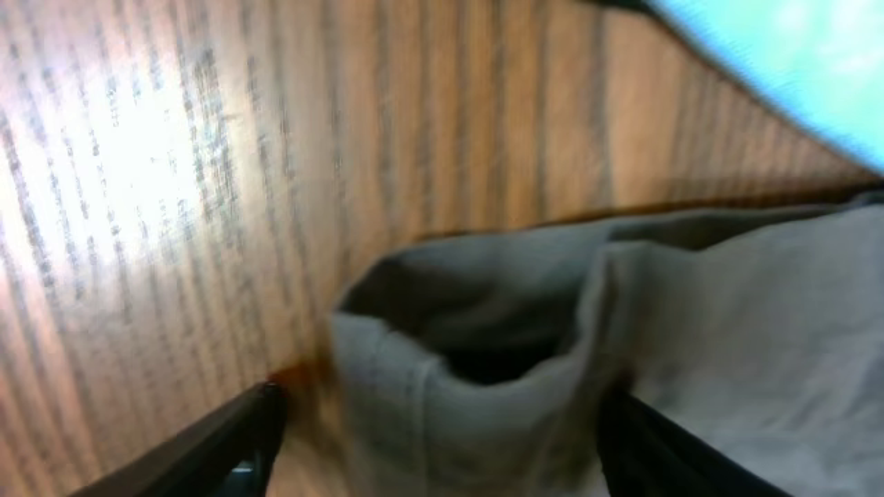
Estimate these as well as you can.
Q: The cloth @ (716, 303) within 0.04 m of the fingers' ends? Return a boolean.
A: false
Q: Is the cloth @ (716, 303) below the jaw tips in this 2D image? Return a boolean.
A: false
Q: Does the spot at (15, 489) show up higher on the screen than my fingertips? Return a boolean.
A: false
